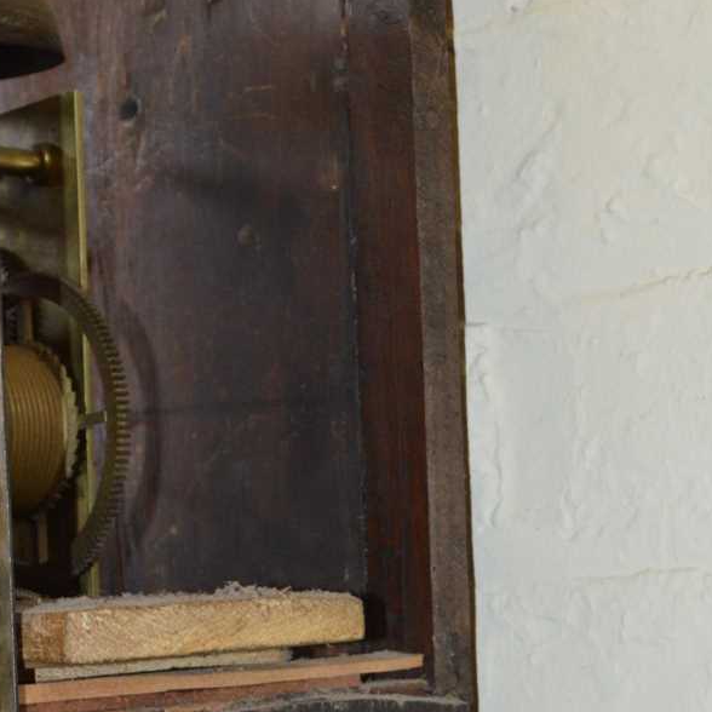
[INFO] the wooden seatboard depth: 72.9 centimetres.
